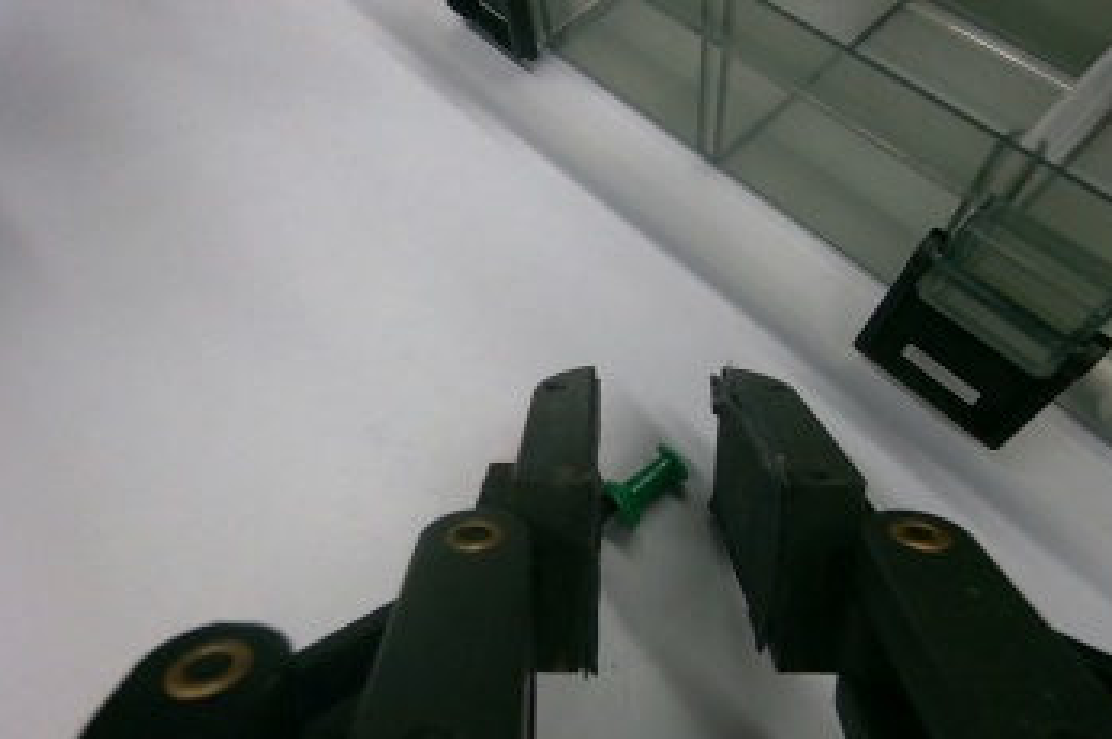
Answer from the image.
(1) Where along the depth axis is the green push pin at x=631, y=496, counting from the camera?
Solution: Its depth is about 106 mm.
